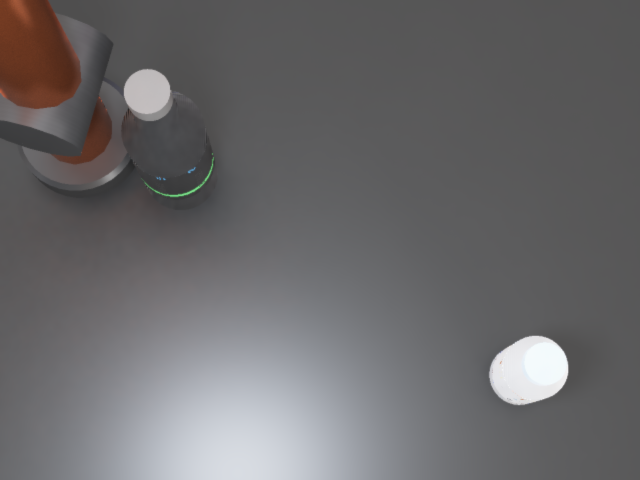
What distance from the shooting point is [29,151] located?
1.00 m

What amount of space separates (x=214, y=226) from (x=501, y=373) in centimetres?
26.3

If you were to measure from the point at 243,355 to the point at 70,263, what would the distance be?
16.0 cm

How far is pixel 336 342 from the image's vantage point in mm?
1013

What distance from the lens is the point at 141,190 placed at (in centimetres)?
103.4

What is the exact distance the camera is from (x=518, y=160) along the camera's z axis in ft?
3.42

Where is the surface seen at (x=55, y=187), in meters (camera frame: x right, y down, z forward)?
(-0.212, -0.042, 1.002)

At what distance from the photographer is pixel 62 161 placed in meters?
1.00

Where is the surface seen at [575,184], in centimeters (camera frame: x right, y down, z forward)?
(21.2, -4.6, 103.9)

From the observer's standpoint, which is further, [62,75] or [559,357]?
[559,357]

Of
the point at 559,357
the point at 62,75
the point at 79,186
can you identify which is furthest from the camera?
the point at 79,186

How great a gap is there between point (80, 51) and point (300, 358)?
0.31 meters

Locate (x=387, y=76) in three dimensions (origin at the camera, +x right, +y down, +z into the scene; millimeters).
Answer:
(57, -138, 1054)

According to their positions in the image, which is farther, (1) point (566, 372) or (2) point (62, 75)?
(1) point (566, 372)

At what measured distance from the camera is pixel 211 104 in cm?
104.8

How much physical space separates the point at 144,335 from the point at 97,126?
17.6 centimetres

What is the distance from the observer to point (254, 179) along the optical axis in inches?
40.80

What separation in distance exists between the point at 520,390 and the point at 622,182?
222 mm

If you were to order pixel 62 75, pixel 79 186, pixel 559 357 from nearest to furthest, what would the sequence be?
pixel 62 75, pixel 559 357, pixel 79 186

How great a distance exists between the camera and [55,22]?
2.537ft

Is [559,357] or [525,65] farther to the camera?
[525,65]

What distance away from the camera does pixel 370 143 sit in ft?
3.42

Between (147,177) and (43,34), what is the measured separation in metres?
0.20
